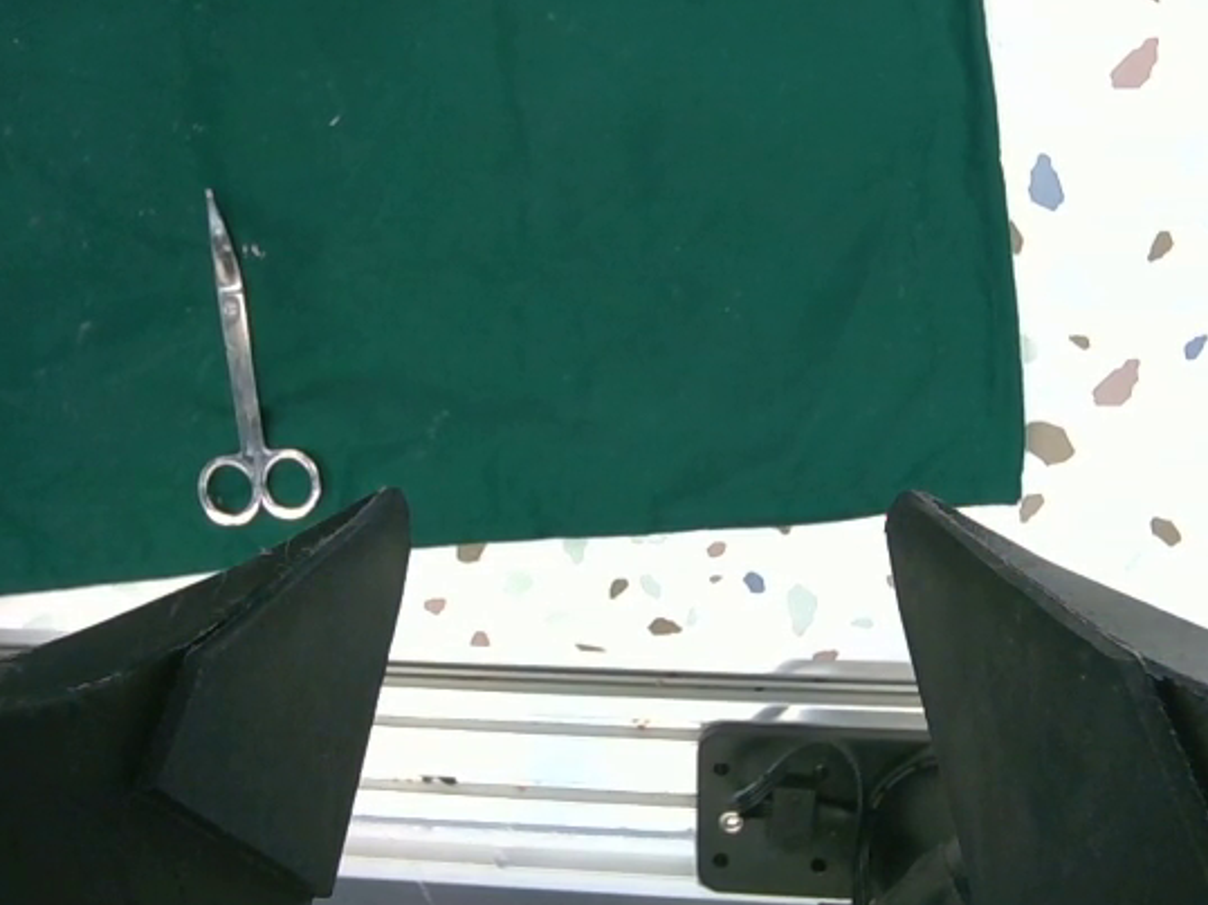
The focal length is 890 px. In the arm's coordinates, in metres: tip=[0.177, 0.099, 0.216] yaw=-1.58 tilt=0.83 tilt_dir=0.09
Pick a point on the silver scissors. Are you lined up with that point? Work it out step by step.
Silver scissors: at (257, 461)
Spot straight below the gripper: (709, 427)
Error right in the image ≈ -0.188 m
Error up in the image ≈ -0.015 m
Image right, in the arm's axes = (cos(yaw), sin(yaw)) = (cos(-1.58), sin(-1.58)) = (-0.009, -1.000)
Image up, in the arm's axes = (-sin(yaw), cos(yaw)) = (1.000, -0.009)
Move = error right × image right + error up × image up = -0.188 × (-0.009, -1.000) + (-0.015) × (1.000, -0.009) = (-0.013, 0.188) m
Goal = tip + move = (0.177, 0.099) + (-0.013, 0.188) = (0.164, 0.287) m
Length of the move = √((-0.013)² + 0.188²) = 0.188 m
Lined up (within 0.02 m)? 0.188 ≥ 0.02, so no
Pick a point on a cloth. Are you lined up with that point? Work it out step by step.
Cloth: at (600, 169)
Spot straight below the gripper: (709, 427)
Error right in the image ≈ -0.042 m
Error up in the image ≈ 0.101 m
Image right, in the arm's axes = (cos(yaw), sin(yaw)) = (cos(-1.58), sin(-1.58)) = (-0.009, -1.000)
Image up, in the arm's axes = (-sin(yaw), cos(yaw)) = (1.000, -0.009)
Move = error right × image right + error up × image up = -0.042 × (-0.009, -1.000) + 0.101 × (1.000, -0.009) = (0.101, 0.041) m
Goal = tip + move = (0.177, 0.099) + (0.101, 0.041) = (0.278, 0.140) m
Length of the move = √(0.101² + 0.041²) = 0.109 m
Lined up (within 0.02 m)? 0.109 ≥ 0.02, so no
